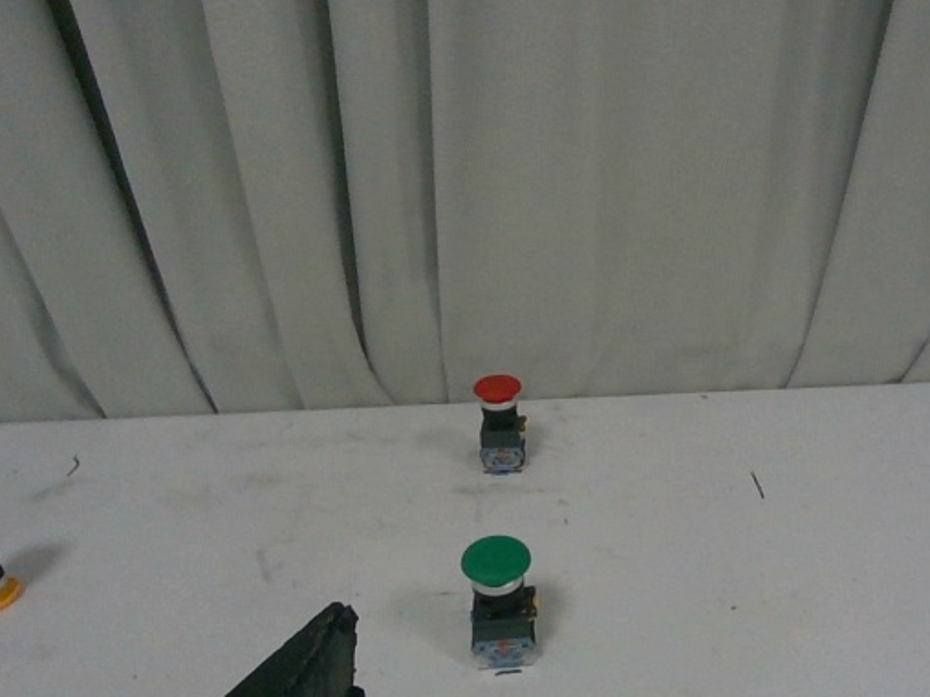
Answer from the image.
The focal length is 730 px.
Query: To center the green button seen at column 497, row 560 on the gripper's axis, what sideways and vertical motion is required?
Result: Left by 4.6 centimetres, down by 18.2 centimetres.
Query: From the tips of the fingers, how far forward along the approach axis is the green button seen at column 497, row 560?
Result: 23.2 centimetres.
